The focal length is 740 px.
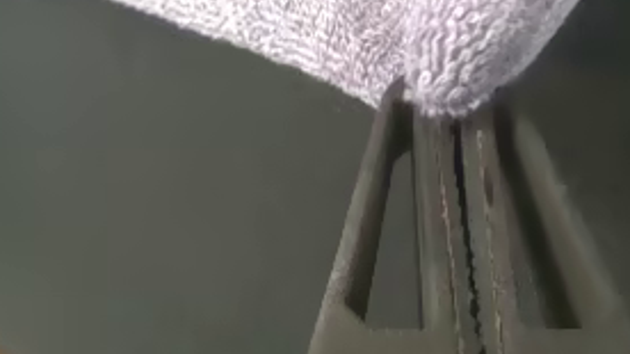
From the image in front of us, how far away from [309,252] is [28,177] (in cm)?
12.4

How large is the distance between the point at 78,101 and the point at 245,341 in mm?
106

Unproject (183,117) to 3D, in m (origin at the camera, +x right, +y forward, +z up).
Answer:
(-0.044, 0.259, 0.021)

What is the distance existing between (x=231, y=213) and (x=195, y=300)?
0.037 m

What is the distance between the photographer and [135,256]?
0.921ft

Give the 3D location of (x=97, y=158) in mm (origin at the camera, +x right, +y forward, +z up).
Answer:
(-79, 281, 7)

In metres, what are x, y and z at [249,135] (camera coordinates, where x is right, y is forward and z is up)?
(-0.021, 0.247, 0.014)

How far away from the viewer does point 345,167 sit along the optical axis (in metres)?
0.232

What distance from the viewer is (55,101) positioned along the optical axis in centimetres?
28.5

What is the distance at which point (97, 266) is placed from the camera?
0.291 metres

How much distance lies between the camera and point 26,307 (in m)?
0.315

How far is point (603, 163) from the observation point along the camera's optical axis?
194mm

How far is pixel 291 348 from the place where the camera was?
255mm

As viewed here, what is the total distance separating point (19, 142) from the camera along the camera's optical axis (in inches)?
11.74

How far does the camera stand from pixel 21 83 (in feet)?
0.958
